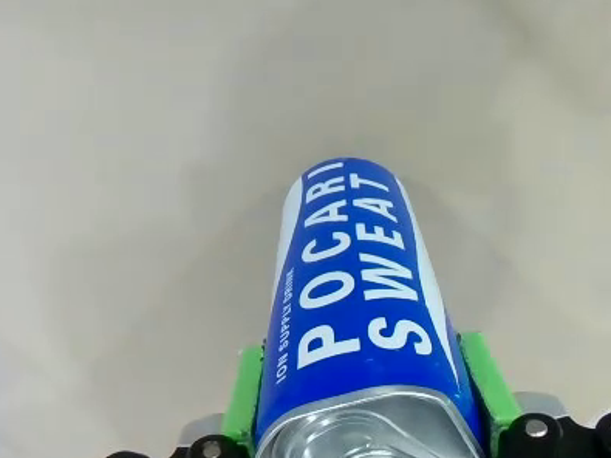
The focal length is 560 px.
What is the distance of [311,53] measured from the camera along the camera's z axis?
0.227 meters

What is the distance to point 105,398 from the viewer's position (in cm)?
30.0

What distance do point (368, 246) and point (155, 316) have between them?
0.555 ft

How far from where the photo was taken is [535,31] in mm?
221

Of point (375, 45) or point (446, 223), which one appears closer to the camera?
point (375, 45)

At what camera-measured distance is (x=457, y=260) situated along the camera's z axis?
10.42 inches

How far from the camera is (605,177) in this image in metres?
0.247

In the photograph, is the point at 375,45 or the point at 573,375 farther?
the point at 573,375

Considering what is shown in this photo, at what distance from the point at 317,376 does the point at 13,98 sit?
8.18 inches

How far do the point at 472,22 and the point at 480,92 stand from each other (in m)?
0.031

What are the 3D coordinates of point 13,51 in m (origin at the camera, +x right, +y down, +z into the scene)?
(-0.135, -0.078, 0.225)

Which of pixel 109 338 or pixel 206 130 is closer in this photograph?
pixel 206 130

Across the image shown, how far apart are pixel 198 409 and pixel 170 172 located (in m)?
0.137

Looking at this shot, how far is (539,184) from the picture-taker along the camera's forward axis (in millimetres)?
249

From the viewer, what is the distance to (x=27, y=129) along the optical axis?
0.784 ft

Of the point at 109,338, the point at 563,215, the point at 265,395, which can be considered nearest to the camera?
the point at 265,395

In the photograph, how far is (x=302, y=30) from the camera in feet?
0.730

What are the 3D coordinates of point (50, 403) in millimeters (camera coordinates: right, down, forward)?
(-153, 105, 303)

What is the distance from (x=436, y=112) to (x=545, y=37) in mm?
60

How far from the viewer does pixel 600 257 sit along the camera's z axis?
0.264m

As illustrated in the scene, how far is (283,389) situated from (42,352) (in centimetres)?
23.3

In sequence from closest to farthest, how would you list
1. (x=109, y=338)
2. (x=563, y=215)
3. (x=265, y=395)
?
(x=265, y=395)
(x=563, y=215)
(x=109, y=338)

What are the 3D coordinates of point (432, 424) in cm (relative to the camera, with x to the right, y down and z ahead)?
(2.4, 3.8, 10.3)
